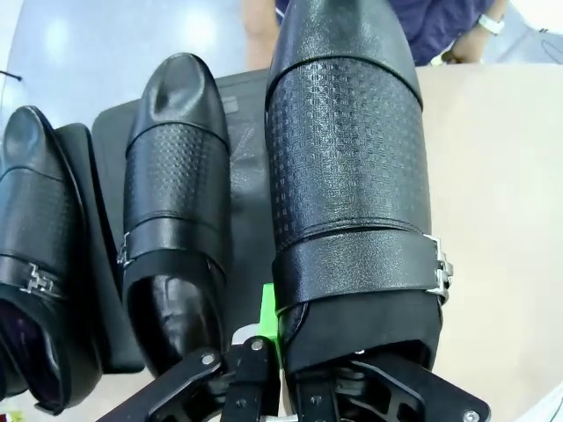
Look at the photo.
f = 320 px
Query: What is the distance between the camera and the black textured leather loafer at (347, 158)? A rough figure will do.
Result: 10 centimetres
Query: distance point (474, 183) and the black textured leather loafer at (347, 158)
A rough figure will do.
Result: 38 centimetres
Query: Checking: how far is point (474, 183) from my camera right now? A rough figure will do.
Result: 39 centimetres
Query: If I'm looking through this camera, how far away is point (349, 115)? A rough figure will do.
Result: 11 centimetres
